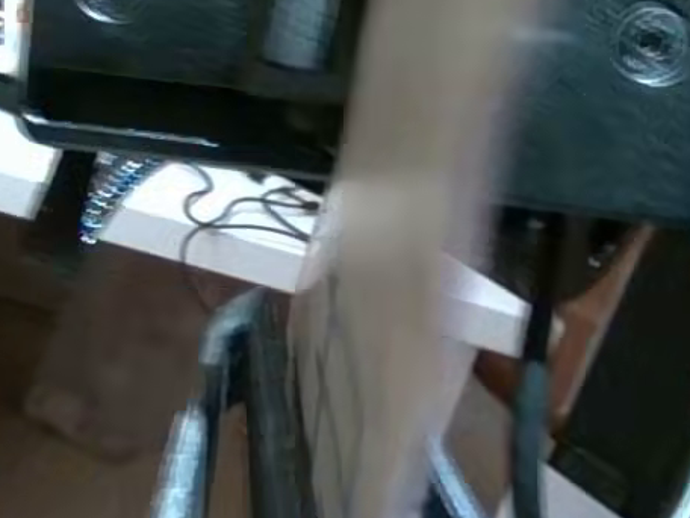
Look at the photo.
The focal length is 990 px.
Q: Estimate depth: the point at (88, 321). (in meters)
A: 1.678m
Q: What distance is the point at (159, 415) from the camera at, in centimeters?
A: 170.7cm
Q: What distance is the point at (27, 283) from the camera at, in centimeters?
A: 204.0cm
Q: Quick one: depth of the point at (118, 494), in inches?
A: 62.9in
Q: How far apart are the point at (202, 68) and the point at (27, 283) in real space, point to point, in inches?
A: 78.8in
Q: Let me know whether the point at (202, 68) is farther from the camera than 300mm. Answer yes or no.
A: no
